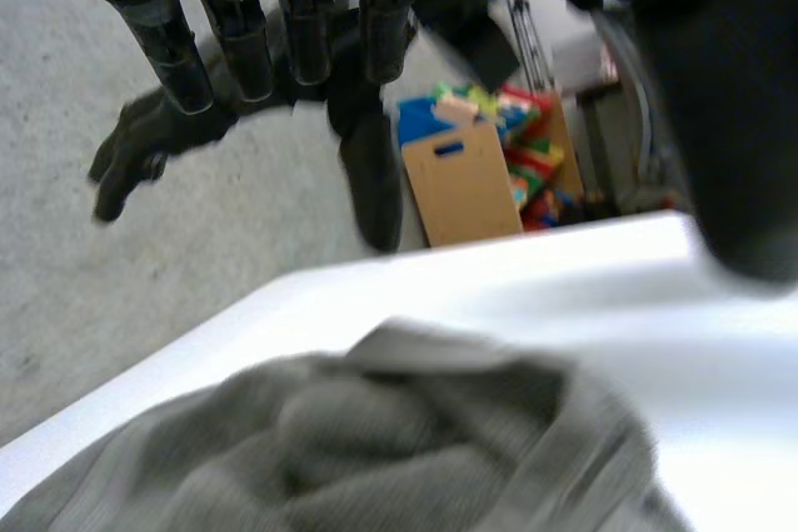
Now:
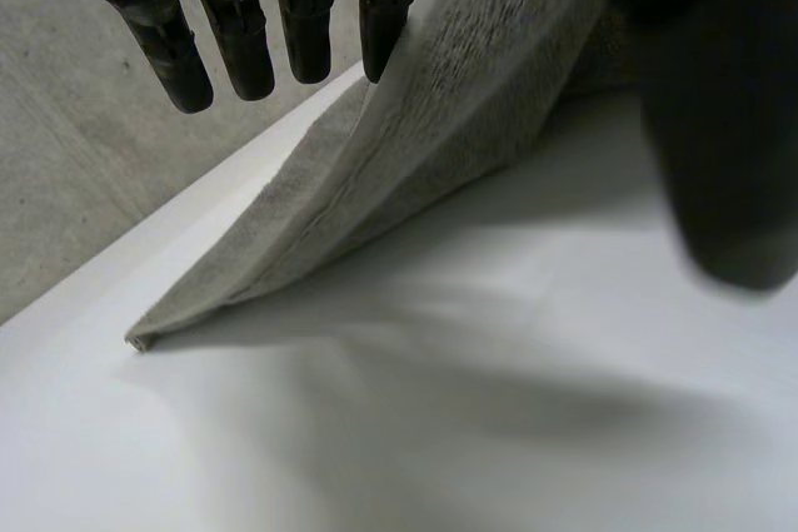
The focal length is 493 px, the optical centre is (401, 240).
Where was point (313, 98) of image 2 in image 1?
[121, 377]
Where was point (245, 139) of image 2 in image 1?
[20, 430]
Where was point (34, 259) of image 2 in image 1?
out of view
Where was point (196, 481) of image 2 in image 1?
out of view
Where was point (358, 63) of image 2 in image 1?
[186, 334]
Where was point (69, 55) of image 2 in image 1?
out of view
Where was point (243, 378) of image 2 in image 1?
out of view
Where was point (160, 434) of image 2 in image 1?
out of view
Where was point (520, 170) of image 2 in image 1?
out of view
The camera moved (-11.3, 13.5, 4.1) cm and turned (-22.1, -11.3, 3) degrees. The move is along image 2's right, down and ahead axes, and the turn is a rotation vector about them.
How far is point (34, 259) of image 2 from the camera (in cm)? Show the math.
In image 1: out of view, so can't triangulate
Depth by eye ≈ 51.5 cm
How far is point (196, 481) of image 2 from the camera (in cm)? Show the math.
In image 1: out of view, so can't triangulate
Depth by eye ≈ 18.1 cm
